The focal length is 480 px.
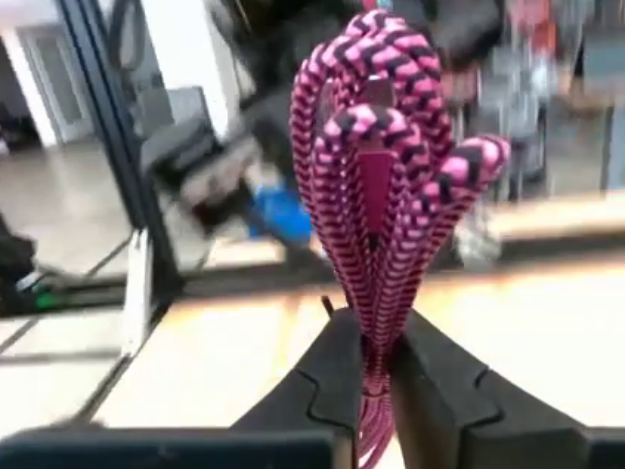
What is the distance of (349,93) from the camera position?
0.256 ft

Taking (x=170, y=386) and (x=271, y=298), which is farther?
(x=271, y=298)

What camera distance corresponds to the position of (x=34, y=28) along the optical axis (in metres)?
4.520

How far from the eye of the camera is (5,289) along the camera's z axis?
2.292 ft

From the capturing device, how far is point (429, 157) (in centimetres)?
7.2

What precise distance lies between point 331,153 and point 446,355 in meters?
0.038

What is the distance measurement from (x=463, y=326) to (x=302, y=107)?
1.529 feet

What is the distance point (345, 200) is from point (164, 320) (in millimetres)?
612

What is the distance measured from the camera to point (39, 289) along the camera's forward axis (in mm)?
721

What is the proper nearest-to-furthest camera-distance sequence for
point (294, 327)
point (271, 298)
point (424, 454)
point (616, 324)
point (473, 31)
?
point (424, 454), point (473, 31), point (616, 324), point (294, 327), point (271, 298)

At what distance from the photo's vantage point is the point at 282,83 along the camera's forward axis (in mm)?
199

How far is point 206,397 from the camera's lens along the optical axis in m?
0.475

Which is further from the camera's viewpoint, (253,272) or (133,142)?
(253,272)

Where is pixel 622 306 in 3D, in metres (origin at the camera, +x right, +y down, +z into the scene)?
(0.319, 0.074, 0.476)

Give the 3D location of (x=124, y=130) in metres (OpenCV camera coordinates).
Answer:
(-0.229, -0.126, 0.591)

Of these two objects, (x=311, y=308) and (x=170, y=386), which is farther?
(x=311, y=308)

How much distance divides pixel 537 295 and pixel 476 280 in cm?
7.5

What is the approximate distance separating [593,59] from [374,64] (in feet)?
7.687

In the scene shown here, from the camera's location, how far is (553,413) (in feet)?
0.196

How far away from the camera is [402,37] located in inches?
2.96

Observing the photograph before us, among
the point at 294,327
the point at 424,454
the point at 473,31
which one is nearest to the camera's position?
the point at 424,454

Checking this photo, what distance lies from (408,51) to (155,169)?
0.162 metres

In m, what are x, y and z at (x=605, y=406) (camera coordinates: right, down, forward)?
(0.233, 0.136, 0.367)
